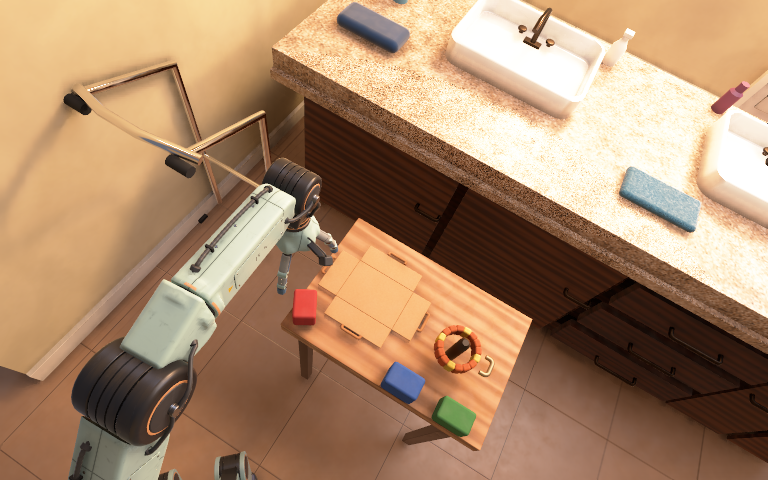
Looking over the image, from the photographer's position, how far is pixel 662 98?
5.464 ft

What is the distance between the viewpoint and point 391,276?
1.23 meters

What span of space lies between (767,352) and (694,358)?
0.915ft

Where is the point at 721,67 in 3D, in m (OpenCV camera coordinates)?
(2.343, -1.197, 2.949)

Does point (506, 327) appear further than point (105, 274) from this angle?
No

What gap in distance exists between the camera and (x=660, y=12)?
9.480 feet

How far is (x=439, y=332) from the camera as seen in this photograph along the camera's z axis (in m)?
1.18

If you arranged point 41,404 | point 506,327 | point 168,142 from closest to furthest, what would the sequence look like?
point 168,142
point 506,327
point 41,404

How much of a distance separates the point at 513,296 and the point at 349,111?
110.3 cm

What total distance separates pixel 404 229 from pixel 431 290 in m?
0.77

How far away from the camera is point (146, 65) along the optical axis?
1.35m

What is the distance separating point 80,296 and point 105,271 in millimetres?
123

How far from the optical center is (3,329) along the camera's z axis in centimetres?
139.5

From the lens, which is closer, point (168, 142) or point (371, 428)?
point (168, 142)

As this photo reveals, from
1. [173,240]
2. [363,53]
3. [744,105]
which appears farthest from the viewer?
[744,105]

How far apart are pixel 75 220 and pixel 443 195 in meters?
1.29

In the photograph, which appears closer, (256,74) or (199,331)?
(199,331)

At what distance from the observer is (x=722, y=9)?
2.71m

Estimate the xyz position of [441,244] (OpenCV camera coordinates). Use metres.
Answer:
(0.260, 0.020, 1.920)

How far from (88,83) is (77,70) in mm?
52

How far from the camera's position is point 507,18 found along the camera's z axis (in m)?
1.72

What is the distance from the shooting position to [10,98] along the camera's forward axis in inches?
41.15

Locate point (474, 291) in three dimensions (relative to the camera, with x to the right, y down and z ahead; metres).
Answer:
(0.268, 0.153, 1.258)
